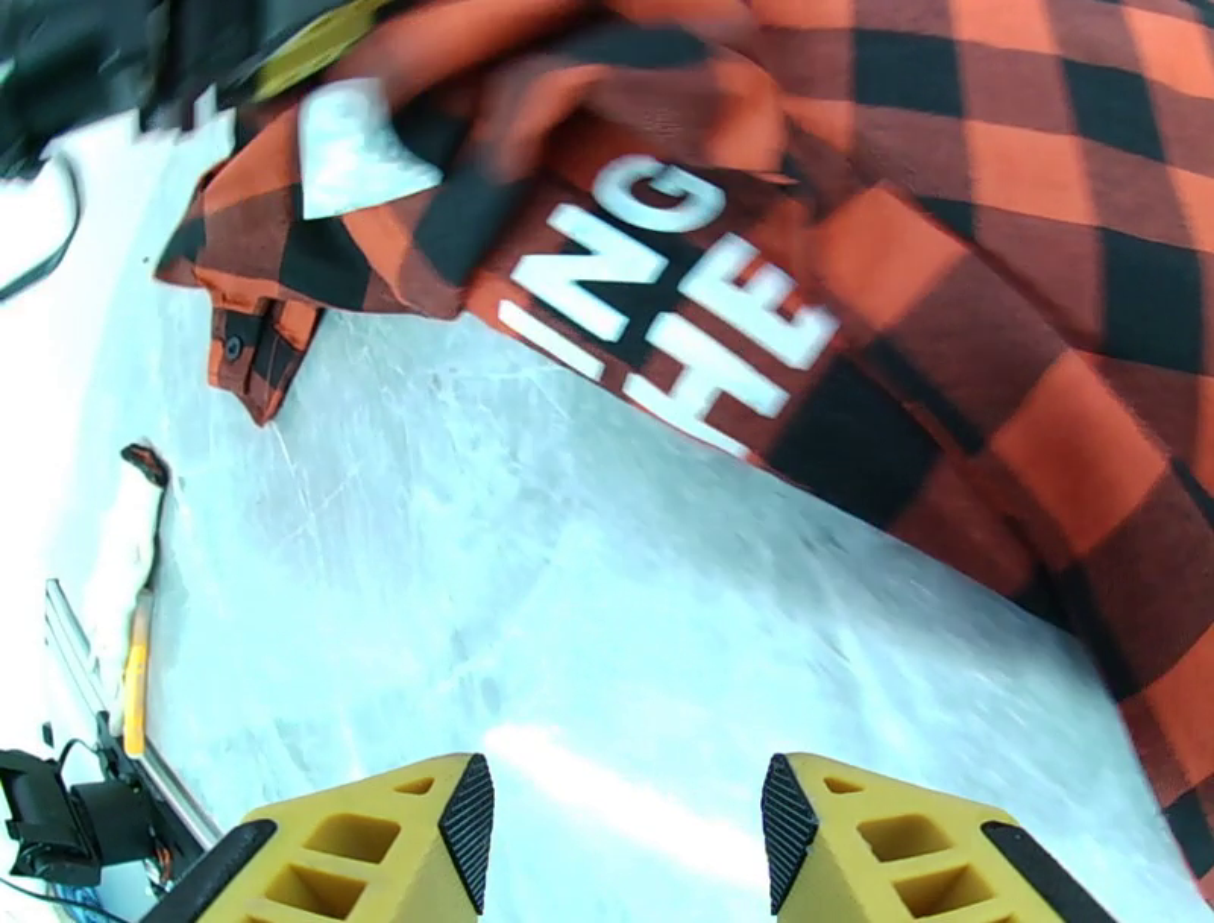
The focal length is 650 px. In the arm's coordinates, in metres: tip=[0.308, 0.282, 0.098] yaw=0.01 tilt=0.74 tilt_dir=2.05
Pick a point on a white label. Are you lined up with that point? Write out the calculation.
White label: pixel (355, 164)
Spot straight below the gripper: (754, 686)
Error right in the picture ≈ -0.100 m
Error up in the picture ≈ 0.156 m
Picture right, in the arm's axes = (cos(yaw), sin(yaw)) = (cos(0.01), sin(0.01)) = (1.000, 0.010)
Picture up, in the arm's axes = (-sin(yaw), cos(yaw)) = (-0.010, 1.000)
Move = error right × picture right + error up × picture up = -0.100 × (1.000, 0.010) + 0.156 × (-0.010, 1.000) = (-0.102, 0.155) m
New position = tip + move = (0.308, 0.282) + (-0.102, 0.155) = (0.206, 0.437) m
Distance to move = √((-0.102)² + 0.155²) = 0.186 m
Lined up (within 0.02 m)? 0.186 ≥ 0.02, so no
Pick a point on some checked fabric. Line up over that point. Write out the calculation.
Checked fabric: pixel (958, 193)
Spot straight below the gripper: (754, 686)
Error right in the picture ≈ 0.073 m
Error up in the picture ≈ 0.140 m
Picture right, in the arm's axes = (cos(yaw), sin(yaw)) = (cos(0.01), sin(0.01)) = (1.000, 0.010)
Picture up, in the arm's axes = (-sin(yaw), cos(yaw)) = (-0.010, 1.000)
Move = error right × picture right + error up × picture up = 0.073 × (1.000, 0.010) + 0.140 × (-0.010, 1.000) = (0.072, 0.141) m
New position = tip + move = (0.308, 0.282) + (0.072, 0.141) = (0.380, 0.423) m
Distance to move = √(0.072² + 0.141²) = 0.158 m
Already lined up (within 0.02 m)? 0.158 ≥ 0.02, so no
